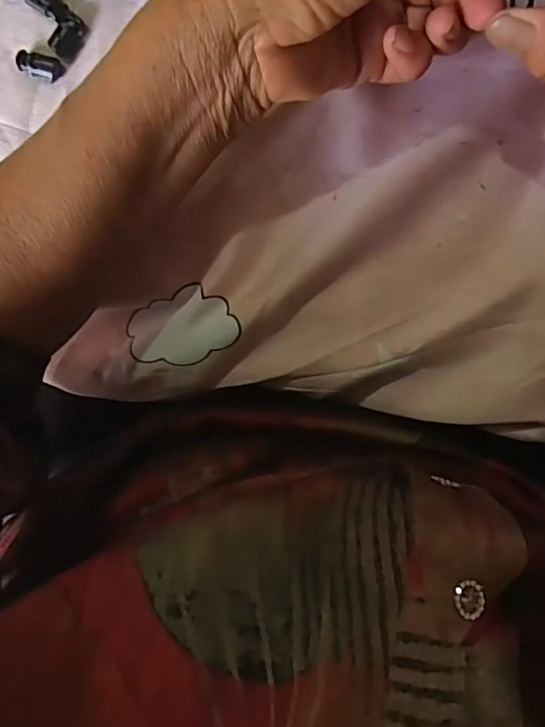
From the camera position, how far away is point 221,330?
0.267 meters

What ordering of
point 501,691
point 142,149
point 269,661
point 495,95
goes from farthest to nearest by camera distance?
point 495,95, point 142,149, point 501,691, point 269,661

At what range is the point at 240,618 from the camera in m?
0.164

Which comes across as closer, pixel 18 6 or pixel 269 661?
pixel 269 661

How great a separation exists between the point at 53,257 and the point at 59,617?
0.128 m

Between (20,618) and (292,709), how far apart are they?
79 millimetres

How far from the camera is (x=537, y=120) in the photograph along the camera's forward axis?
0.780ft

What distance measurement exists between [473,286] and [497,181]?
0.053 m

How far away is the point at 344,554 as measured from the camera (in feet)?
0.574

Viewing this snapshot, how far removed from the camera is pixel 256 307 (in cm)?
26.4

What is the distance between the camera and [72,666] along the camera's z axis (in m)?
0.154

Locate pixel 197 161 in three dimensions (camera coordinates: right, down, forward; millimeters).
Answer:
(-32, -86, 219)

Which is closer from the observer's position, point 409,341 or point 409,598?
point 409,598

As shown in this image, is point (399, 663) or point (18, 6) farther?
point (18, 6)

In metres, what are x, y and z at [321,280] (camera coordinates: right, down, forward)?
(0.025, -0.042, 0.261)

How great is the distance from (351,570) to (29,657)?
91 millimetres

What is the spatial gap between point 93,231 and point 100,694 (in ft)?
0.509

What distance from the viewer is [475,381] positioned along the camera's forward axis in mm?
275

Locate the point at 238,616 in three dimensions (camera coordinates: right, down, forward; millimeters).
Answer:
(-9, 72, 164)

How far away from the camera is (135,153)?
7.92 inches

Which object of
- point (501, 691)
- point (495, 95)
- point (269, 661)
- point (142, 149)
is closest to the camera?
point (269, 661)

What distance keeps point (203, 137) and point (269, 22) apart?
5.2cm

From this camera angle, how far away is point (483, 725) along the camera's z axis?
0.176m
